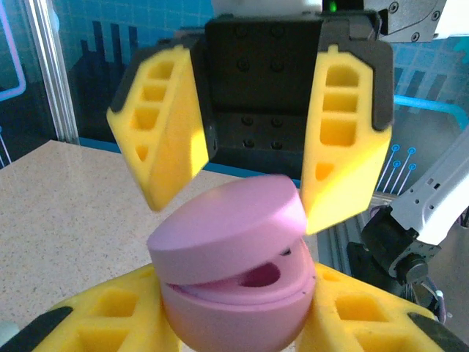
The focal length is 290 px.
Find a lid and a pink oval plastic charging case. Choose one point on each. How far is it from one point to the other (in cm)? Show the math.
Lid: at (233, 227), depth ≈ 6.2 cm
Pink oval plastic charging case: at (237, 291), depth ≈ 6.2 cm
Offset in the image plane ≈ 1.4 cm
Depth offset = 6.2 − 6.2 = 0.0 cm
Distance = √(offset in the image plane² + depth offset²) = √(1.4² + 0.0²) = 1.4 cm
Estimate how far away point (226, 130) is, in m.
0.160
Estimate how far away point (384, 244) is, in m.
0.384
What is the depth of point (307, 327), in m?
0.070
